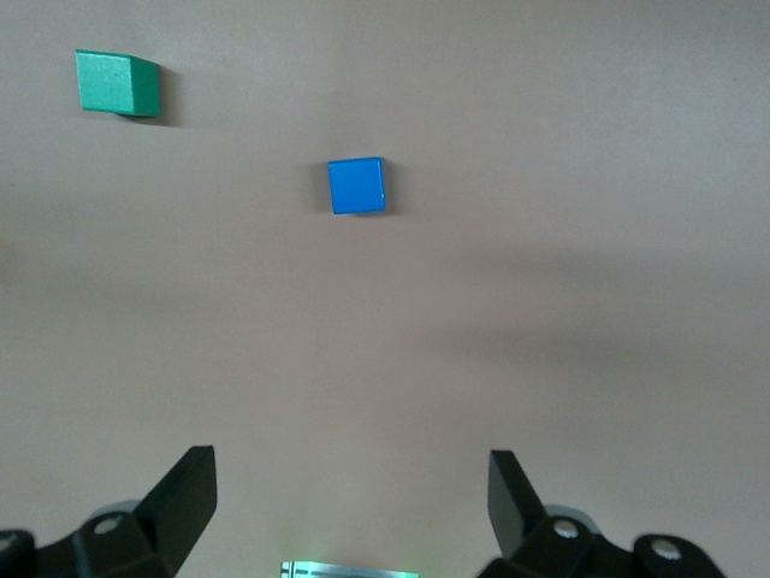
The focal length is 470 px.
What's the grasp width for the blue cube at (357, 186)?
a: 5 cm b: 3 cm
a
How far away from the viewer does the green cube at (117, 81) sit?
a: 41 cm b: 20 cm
a
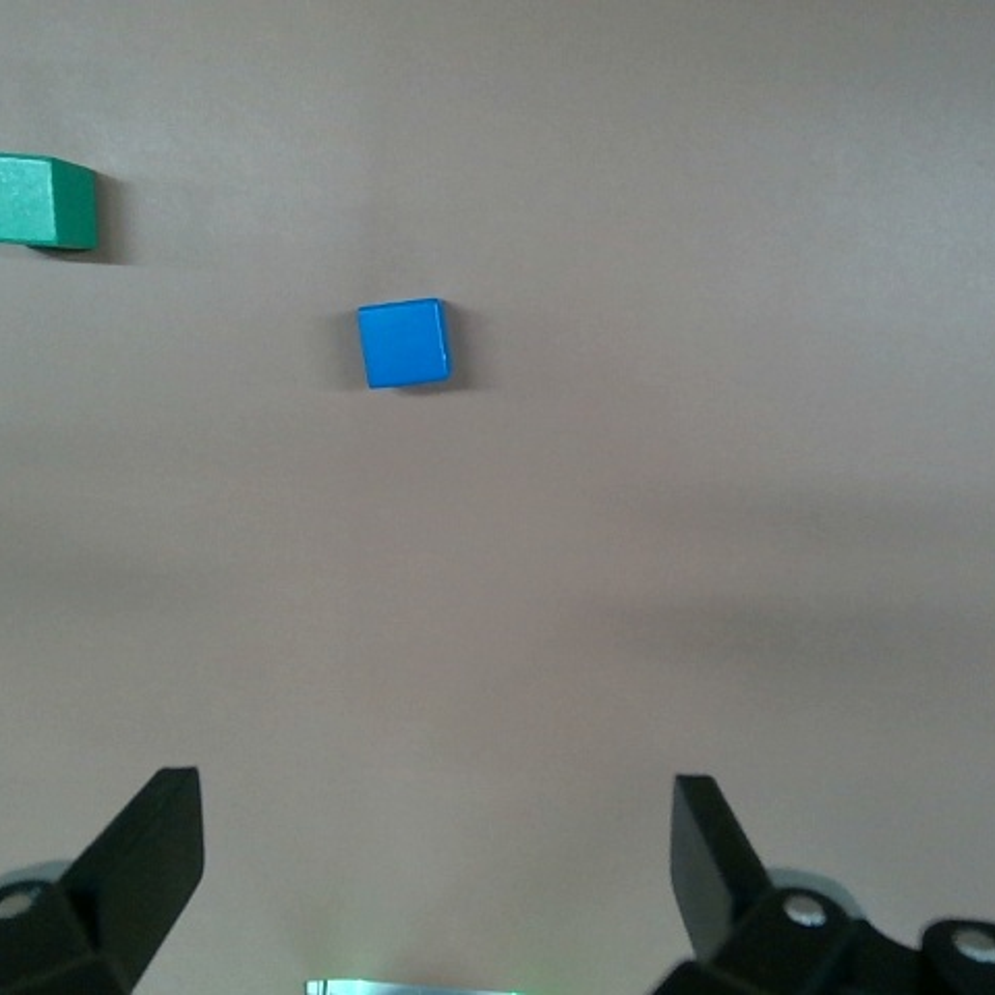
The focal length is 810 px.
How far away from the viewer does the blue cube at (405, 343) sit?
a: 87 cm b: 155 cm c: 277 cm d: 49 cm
d
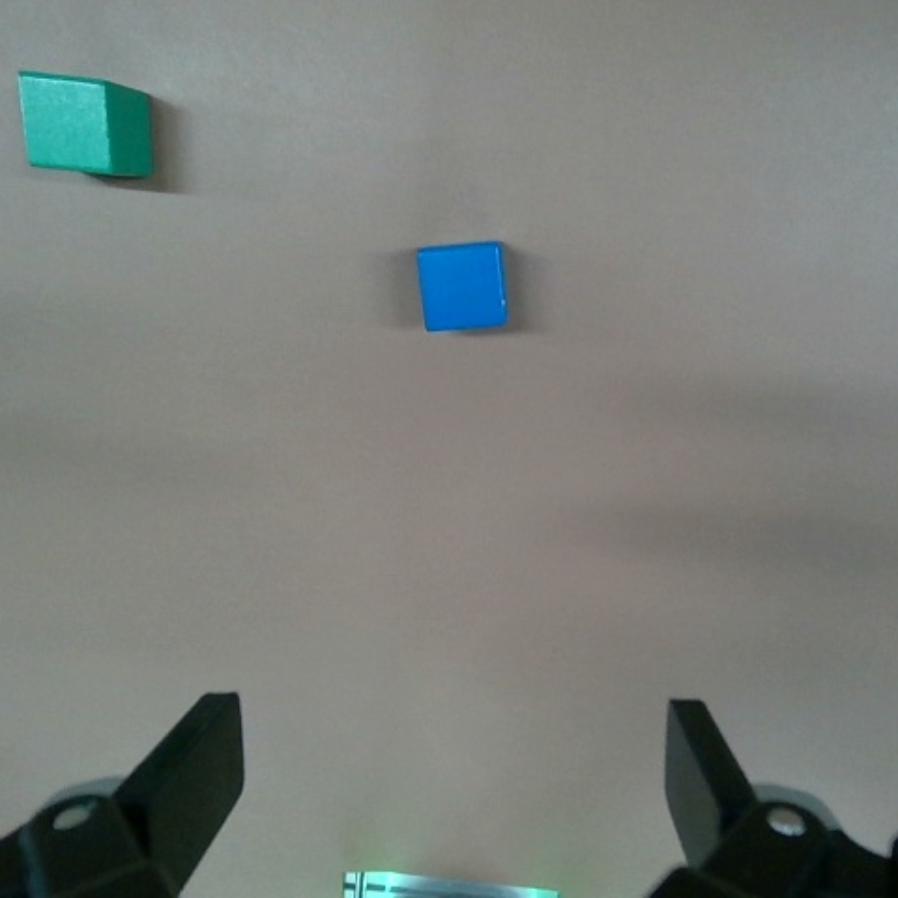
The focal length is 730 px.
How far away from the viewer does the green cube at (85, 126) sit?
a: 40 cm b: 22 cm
a
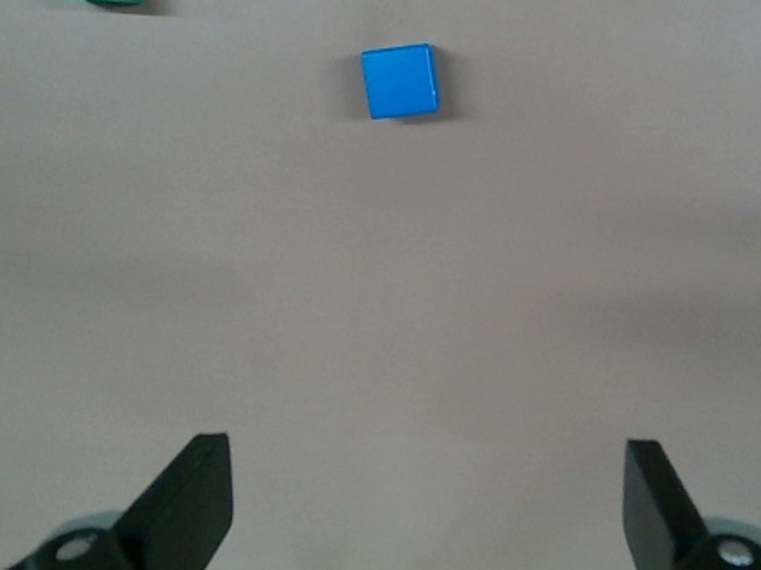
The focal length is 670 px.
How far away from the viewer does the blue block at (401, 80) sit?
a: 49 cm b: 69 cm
a
